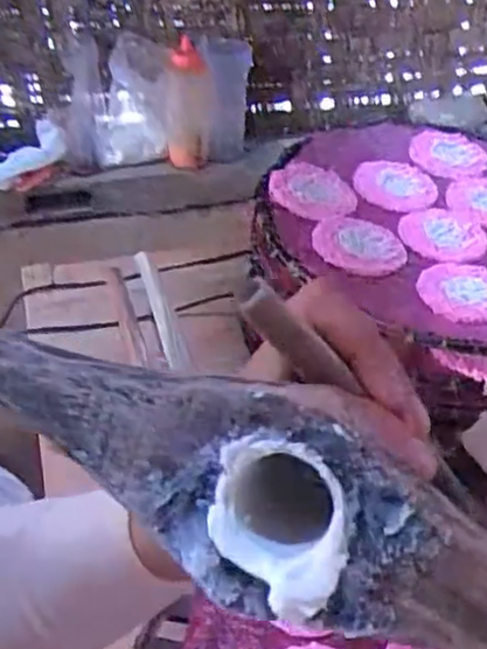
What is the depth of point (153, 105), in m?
1.09
